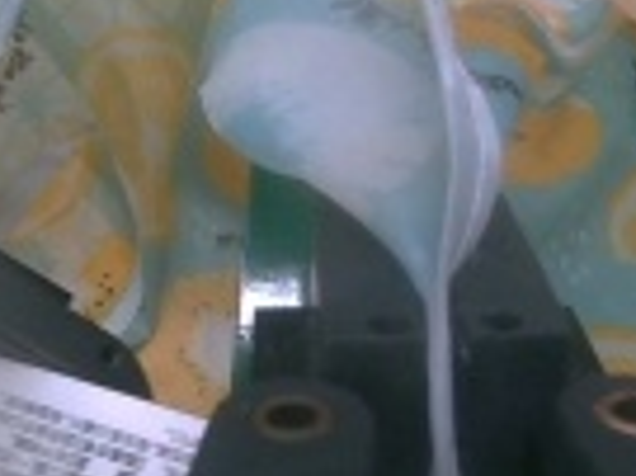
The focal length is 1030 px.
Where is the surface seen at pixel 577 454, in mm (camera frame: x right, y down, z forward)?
(17, 14, 69)

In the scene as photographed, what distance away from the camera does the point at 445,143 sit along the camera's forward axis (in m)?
0.095

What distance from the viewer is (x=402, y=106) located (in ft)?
0.324

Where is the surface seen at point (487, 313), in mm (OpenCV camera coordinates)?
(14, 6, 83)

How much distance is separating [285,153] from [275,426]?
0.033m

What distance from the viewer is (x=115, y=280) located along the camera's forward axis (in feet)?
0.826

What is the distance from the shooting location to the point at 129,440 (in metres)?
0.137

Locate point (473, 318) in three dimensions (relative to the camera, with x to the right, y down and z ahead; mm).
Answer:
(12, 6, 82)

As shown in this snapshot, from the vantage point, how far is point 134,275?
252 millimetres

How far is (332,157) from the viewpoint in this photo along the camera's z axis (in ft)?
0.316

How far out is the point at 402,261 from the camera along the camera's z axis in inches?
3.51

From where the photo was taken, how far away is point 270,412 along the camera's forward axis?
73 millimetres

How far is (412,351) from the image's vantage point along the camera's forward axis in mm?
81
